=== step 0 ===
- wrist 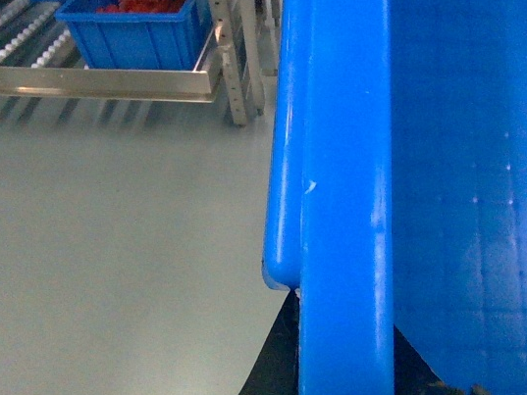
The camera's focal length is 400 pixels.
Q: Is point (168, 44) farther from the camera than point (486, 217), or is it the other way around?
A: Point (168, 44)
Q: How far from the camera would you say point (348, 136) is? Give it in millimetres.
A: About 69 mm
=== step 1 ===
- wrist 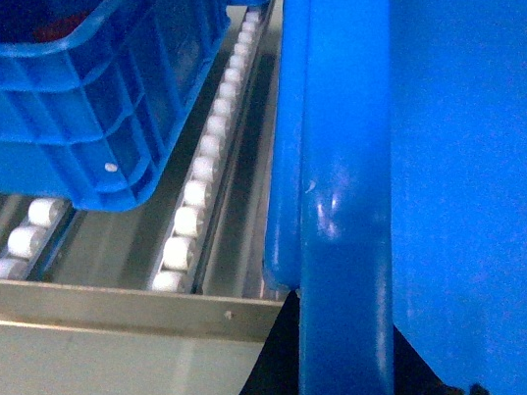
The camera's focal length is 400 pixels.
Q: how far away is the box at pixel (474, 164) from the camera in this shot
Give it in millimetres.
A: About 230 mm
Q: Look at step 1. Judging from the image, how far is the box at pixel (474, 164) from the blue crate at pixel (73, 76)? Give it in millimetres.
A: About 268 mm
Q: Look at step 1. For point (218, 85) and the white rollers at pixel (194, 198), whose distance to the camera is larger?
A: Point (218, 85)
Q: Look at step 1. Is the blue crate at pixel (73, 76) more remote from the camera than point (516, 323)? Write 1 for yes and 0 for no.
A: 1
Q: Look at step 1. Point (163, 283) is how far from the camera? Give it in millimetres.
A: About 336 mm
